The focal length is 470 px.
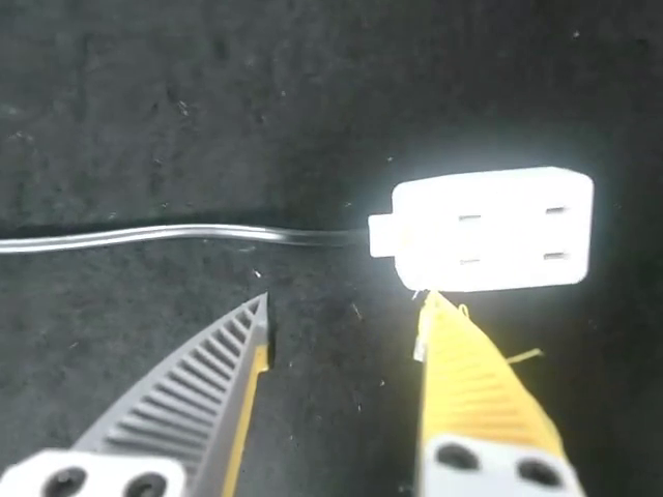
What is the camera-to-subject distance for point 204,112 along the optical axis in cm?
13.6

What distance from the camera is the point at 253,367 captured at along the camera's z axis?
0.336 feet

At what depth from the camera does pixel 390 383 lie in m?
0.162

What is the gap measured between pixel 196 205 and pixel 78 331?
58 millimetres

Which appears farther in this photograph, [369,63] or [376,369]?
[376,369]

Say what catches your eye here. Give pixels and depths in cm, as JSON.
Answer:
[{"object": "outlet block", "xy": [487, 231], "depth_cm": 12.5}]

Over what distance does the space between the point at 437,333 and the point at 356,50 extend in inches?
3.19

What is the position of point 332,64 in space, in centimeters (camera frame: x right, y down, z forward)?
(0.4, -5.0, 13.4)

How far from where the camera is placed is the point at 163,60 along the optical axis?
0.132 meters

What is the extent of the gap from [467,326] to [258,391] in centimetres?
8.4

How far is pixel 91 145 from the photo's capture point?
0.452 feet

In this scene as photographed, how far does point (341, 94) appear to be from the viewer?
0.447 feet

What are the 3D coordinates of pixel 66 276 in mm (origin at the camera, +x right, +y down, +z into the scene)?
(-79, 11, 149)

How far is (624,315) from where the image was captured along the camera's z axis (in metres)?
0.156

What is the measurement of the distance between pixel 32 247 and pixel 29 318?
0.079 ft

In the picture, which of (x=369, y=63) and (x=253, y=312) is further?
(x=369, y=63)

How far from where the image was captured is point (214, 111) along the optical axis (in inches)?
5.37
